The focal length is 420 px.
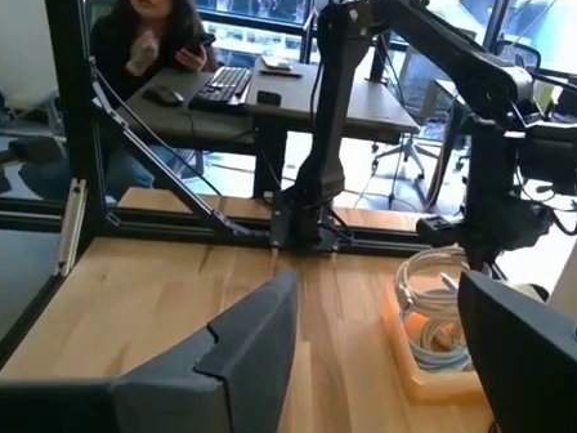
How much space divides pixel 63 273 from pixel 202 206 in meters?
0.232

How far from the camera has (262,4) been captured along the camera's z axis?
3364 millimetres

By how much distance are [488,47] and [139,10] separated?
2974 mm

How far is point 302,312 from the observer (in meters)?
0.650

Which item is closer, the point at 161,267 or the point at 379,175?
the point at 161,267

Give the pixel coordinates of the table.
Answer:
[215, 123]

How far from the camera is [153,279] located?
0.693m

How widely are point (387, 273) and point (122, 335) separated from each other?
0.437 metres

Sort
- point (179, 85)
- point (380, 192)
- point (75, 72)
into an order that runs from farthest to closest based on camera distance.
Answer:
point (380, 192) > point (179, 85) > point (75, 72)

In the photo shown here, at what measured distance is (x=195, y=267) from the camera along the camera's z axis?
72.6cm

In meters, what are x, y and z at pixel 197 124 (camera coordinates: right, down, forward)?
(-0.234, -0.243, 1.140)

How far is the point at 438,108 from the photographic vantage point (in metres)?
3.186

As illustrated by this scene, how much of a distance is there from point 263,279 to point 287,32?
317.2 cm

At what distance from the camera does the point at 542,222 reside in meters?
0.448

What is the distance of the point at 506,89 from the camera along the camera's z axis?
1.433 ft

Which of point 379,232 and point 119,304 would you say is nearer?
point 119,304

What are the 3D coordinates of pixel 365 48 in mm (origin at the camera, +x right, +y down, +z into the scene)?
(114, -248, 603)

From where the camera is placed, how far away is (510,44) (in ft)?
10.528
